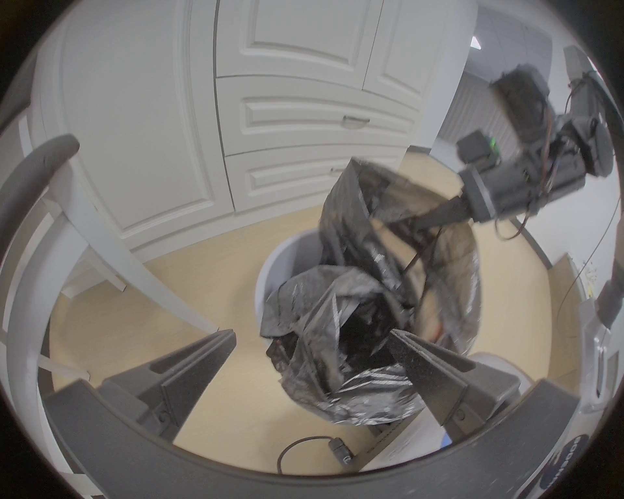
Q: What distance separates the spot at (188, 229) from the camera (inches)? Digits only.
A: 17.3
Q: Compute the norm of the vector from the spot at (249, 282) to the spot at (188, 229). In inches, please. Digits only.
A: 9.9
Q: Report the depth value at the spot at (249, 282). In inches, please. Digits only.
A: 17.7
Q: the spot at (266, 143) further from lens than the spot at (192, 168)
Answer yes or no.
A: yes
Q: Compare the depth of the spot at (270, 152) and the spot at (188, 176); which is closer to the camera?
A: spot at (188, 176)
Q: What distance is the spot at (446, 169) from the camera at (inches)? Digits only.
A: 61.4
